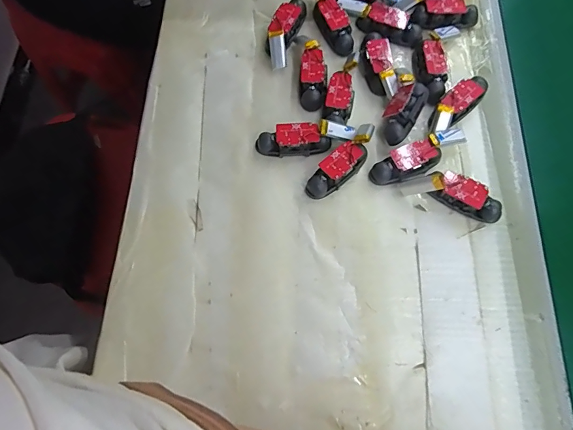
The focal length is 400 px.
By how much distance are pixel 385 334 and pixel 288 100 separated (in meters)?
0.220

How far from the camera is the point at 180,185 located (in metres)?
0.339

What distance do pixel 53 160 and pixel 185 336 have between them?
51.2 cm

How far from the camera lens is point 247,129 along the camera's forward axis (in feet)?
1.174

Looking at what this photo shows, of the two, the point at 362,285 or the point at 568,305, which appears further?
the point at 568,305

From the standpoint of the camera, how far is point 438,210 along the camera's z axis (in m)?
0.331

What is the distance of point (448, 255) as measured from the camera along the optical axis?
1.039 ft

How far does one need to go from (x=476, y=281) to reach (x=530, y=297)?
0.040 m

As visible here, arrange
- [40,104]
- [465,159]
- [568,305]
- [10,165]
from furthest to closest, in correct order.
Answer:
1. [40,104]
2. [568,305]
3. [10,165]
4. [465,159]

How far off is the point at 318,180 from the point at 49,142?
0.533 m

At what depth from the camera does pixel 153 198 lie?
13.23 inches

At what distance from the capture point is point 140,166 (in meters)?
0.351

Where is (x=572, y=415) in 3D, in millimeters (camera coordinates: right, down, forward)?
(198, 140, 278)

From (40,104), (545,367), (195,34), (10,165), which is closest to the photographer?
(545,367)

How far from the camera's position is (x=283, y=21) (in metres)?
0.371

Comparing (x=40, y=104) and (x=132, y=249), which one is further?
(x=40, y=104)

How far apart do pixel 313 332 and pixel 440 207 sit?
14.7 cm

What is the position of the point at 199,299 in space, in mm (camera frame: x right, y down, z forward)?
(-67, 65, 307)

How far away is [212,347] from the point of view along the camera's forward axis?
295 millimetres

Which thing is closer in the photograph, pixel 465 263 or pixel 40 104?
pixel 465 263

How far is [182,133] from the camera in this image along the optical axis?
359 millimetres

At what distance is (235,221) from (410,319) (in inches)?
6.17

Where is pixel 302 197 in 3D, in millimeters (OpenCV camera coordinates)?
(13, -15, 336)
